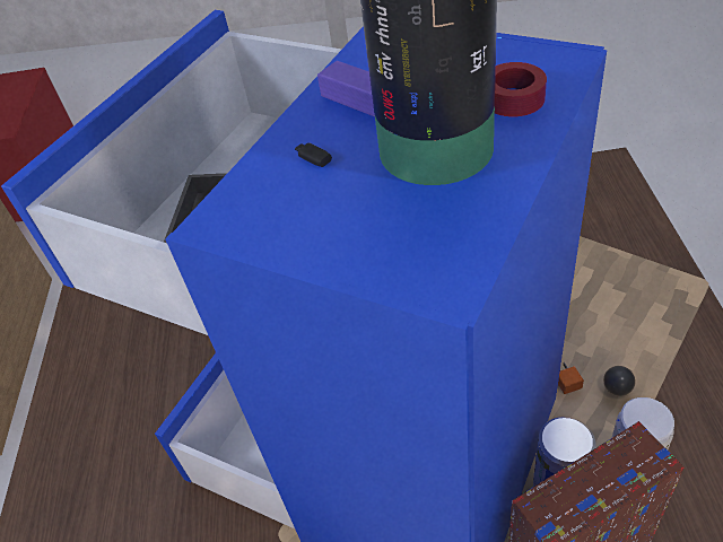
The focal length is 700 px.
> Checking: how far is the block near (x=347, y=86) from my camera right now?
57.8 cm
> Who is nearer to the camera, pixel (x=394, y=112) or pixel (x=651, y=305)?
Pixel (x=394, y=112)
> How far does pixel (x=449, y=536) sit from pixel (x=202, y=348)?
61.2 cm
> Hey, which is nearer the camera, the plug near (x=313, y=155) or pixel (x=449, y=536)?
The plug near (x=313, y=155)
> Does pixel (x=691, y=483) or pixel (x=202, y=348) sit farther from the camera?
Pixel (x=202, y=348)
